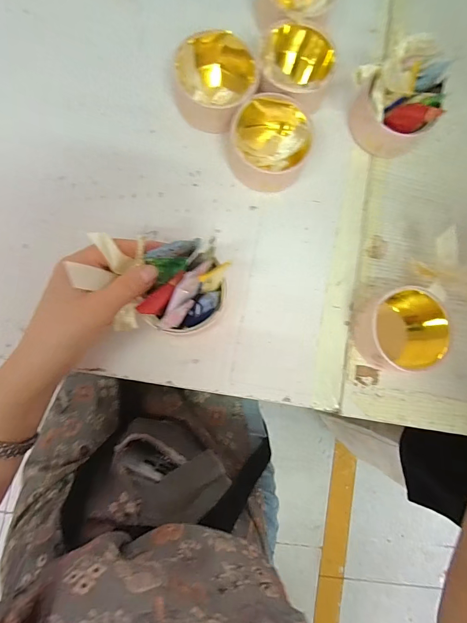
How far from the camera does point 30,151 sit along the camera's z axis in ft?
1.15

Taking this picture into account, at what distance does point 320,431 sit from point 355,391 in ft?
2.63

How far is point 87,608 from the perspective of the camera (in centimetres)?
20.4

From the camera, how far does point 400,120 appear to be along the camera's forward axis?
0.35 m

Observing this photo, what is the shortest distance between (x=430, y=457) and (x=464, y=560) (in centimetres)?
24.8

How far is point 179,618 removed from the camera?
20.9 centimetres

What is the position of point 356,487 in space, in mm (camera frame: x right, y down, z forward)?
(392, 562, 1119)

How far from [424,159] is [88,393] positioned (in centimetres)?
53.5

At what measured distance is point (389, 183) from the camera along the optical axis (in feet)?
1.31

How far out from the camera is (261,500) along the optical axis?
1.578 feet

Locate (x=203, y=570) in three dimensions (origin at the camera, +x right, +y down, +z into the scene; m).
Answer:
(-0.022, 0.196, 0.265)

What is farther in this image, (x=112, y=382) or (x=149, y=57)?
(x=112, y=382)

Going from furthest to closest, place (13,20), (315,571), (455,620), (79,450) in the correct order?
(315,571), (79,450), (13,20), (455,620)

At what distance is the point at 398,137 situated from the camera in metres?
0.37

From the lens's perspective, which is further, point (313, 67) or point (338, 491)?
point (338, 491)

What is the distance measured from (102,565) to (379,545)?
112.1cm

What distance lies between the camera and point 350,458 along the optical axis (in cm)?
110.7

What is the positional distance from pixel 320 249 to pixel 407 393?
0.586ft

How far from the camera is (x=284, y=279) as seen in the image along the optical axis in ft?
1.21

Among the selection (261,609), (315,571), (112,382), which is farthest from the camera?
(315,571)

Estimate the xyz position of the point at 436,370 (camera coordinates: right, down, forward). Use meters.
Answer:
(0.218, 0.064, 0.377)

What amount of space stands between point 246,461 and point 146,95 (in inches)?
18.41
